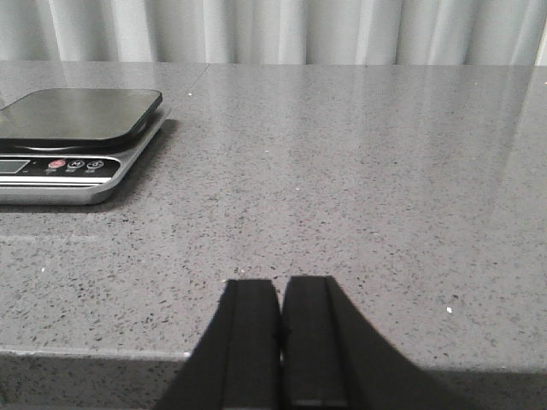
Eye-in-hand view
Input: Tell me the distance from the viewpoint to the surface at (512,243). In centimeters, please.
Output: The surface at (512,243) sits about 27.7 centimeters away.
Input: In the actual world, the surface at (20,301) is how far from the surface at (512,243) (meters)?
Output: Roughly 0.297 meters in a straight line.
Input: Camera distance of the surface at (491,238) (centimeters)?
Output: Depth: 28.2 centimeters.
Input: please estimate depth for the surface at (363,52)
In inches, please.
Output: Approximately 29.7 inches.
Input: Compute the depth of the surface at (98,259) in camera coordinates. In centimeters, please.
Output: It's 26.0 centimeters away.
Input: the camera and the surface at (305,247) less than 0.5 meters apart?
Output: Yes.
